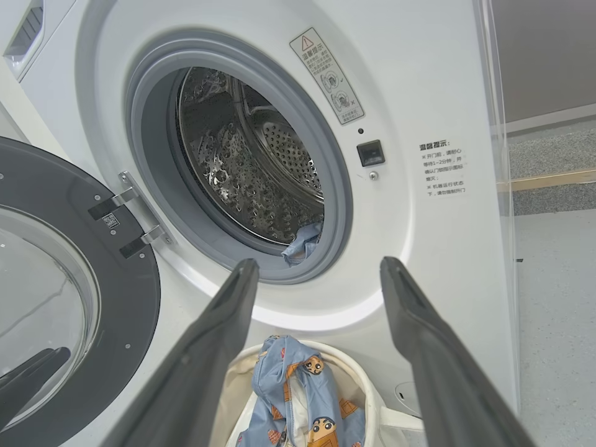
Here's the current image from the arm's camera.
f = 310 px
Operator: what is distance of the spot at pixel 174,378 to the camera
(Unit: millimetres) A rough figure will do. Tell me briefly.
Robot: Roughly 64 mm from the viewpoint.
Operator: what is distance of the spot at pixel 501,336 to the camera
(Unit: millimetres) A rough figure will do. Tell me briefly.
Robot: Roughly 305 mm from the viewpoint.
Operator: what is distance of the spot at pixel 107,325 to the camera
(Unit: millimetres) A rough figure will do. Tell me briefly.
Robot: Roughly 493 mm from the viewpoint.
